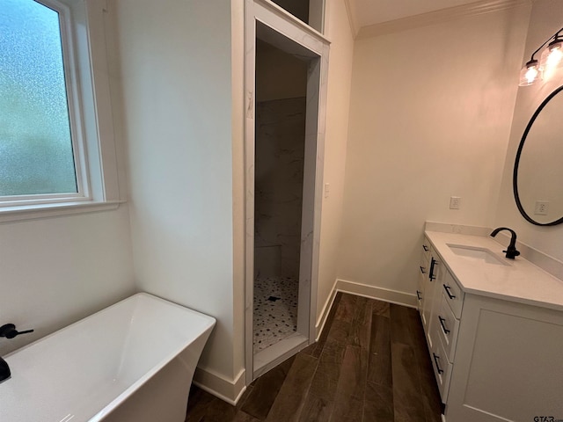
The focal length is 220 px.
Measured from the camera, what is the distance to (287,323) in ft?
6.76

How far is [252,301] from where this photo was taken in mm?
1401

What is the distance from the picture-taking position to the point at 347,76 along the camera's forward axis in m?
2.16

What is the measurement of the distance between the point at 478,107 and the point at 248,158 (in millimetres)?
2170

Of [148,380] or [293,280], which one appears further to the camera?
[293,280]

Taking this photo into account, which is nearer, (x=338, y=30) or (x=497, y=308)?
(x=497, y=308)

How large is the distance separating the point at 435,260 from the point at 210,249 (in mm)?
1694

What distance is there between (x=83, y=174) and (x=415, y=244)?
286 centimetres

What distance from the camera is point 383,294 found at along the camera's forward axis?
8.20 ft

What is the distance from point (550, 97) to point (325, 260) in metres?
1.93

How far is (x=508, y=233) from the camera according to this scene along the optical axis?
1846 millimetres

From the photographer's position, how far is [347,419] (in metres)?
1.29

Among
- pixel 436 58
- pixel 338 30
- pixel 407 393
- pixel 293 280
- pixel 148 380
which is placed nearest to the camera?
pixel 148 380

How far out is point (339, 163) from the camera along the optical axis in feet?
7.23

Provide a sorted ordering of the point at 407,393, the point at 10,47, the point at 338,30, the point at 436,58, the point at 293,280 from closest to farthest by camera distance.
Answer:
the point at 10,47 → the point at 407,393 → the point at 338,30 → the point at 436,58 → the point at 293,280

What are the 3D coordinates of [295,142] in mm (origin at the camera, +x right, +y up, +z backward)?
(168, 841, -2746)

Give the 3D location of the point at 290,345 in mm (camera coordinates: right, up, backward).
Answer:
(73, -1068, -1761)

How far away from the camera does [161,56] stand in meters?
1.24

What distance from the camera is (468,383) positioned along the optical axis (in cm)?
121

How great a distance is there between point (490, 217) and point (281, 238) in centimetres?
217

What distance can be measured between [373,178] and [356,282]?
1.22 m

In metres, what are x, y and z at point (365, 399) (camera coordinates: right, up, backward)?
(0.53, -1.19, -1.40)

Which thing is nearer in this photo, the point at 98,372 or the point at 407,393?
the point at 98,372
